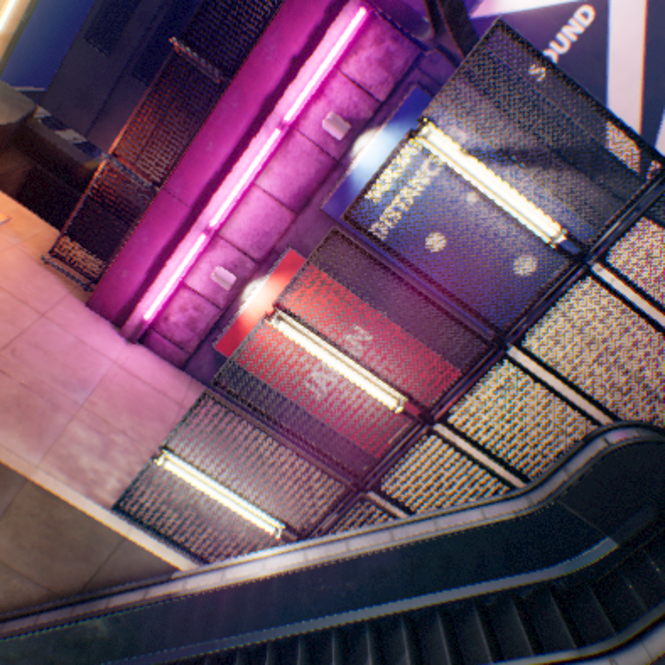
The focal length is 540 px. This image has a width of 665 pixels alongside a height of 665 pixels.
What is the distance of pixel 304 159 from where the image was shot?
30.6 feet

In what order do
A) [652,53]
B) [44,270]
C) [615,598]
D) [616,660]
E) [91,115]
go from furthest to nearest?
[91,115] > [44,270] > [652,53] > [615,598] > [616,660]

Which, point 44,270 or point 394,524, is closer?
point 394,524

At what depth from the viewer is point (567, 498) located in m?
6.53

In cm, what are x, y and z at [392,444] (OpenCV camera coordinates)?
(69, 135, 705)

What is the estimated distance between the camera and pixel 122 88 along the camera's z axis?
27001 mm

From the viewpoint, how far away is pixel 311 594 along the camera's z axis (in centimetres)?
704

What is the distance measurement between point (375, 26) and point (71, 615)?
9.76m

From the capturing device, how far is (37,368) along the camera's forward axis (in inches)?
325

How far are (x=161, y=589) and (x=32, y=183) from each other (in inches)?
636

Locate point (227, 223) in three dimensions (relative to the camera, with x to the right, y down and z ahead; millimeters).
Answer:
(-2011, -2069, 9754)

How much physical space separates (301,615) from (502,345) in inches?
164

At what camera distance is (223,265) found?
10.1 metres

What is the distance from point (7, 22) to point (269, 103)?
1006 cm

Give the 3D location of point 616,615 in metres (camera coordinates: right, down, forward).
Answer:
(2.99, 2.98, 6.57)

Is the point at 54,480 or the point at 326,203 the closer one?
the point at 54,480

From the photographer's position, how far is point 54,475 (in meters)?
7.11

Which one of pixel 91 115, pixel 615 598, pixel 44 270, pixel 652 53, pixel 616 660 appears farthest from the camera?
pixel 91 115

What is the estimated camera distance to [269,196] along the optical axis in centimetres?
958

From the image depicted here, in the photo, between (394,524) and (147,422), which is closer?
(394,524)

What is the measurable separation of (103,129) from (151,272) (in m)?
22.4

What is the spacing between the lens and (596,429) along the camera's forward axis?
6573 mm

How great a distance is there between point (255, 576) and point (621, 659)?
3817 mm
